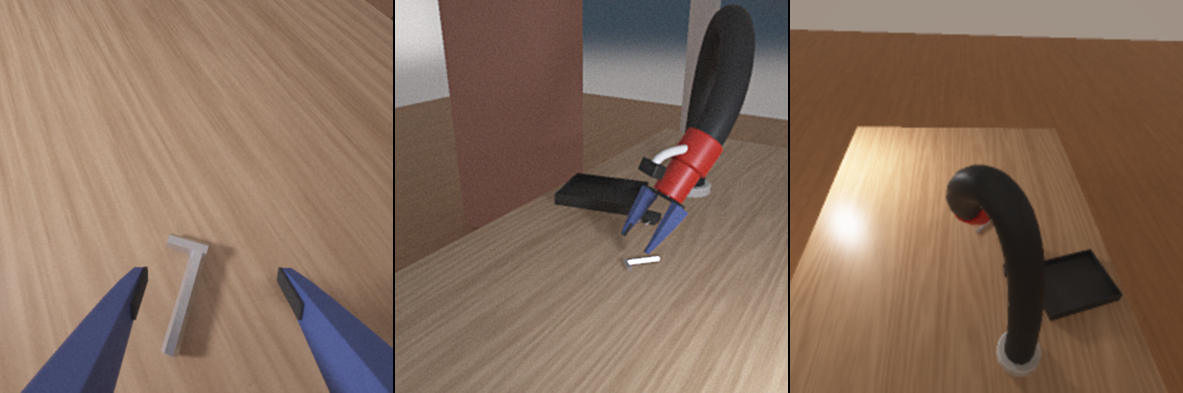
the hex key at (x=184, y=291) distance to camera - 14.1 centimeters
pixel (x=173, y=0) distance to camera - 27.9 centimeters
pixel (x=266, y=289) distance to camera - 15.0 centimeters
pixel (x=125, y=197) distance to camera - 17.6 centimeters
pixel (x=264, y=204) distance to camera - 17.4 centimeters
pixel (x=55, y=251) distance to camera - 15.9 centimeters
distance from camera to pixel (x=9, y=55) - 23.8 centimeters
